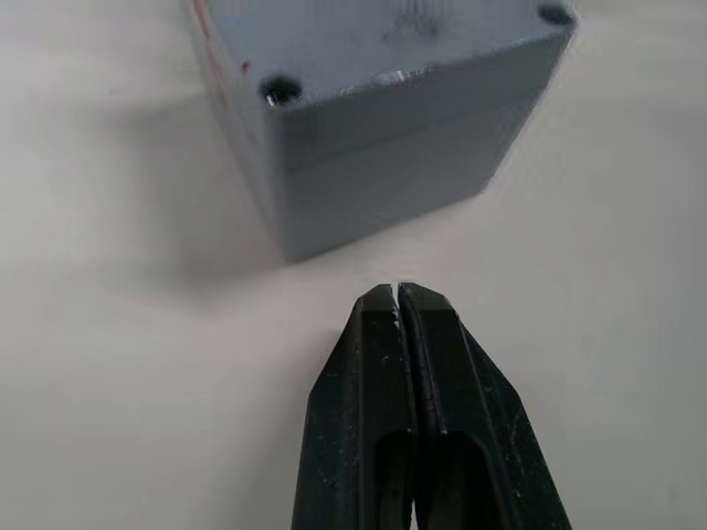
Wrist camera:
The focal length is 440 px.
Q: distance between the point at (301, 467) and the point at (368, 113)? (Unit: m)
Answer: Around 0.061 m.
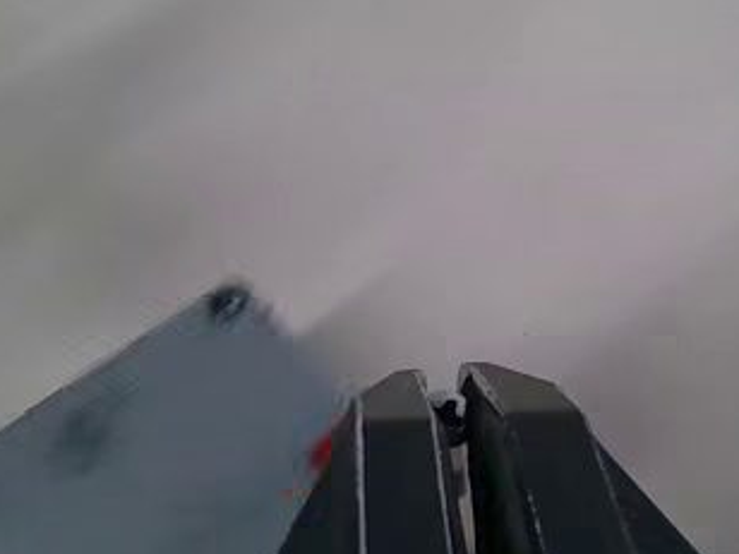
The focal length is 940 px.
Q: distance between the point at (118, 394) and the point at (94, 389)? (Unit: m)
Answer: Around 0.005 m.
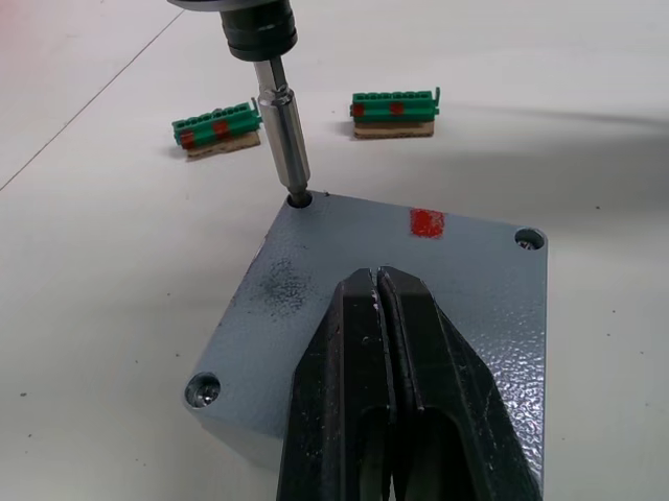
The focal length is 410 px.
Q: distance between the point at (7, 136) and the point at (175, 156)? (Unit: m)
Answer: Around 0.121 m.
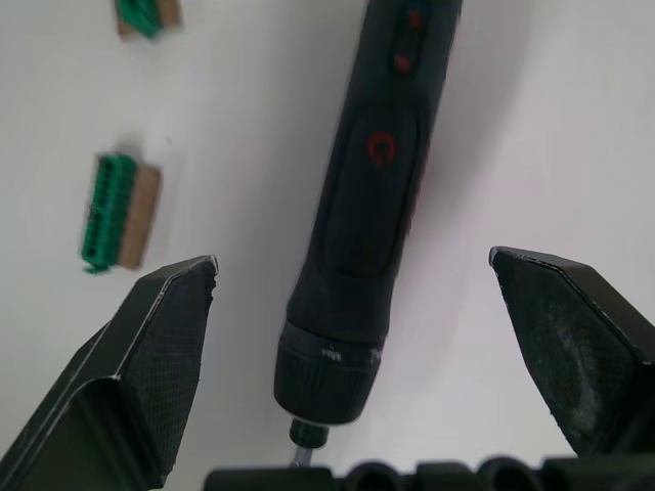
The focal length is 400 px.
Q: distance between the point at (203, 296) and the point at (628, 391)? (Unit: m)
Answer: Around 0.084 m.
